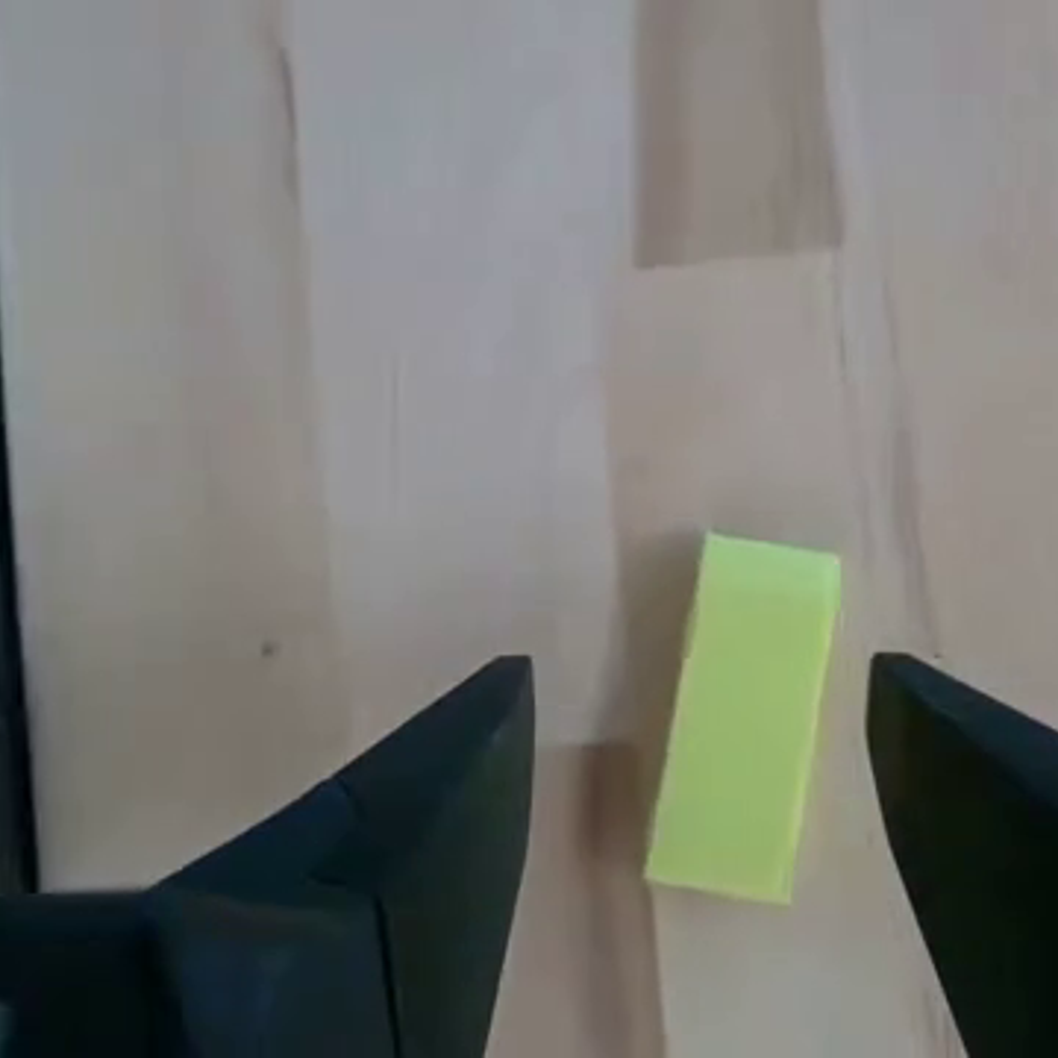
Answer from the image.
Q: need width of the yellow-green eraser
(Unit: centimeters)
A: 2.0 centimeters.
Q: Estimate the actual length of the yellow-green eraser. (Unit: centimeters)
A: 5.0 centimeters.
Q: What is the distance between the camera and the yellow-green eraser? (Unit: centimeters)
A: 13.6 centimeters.
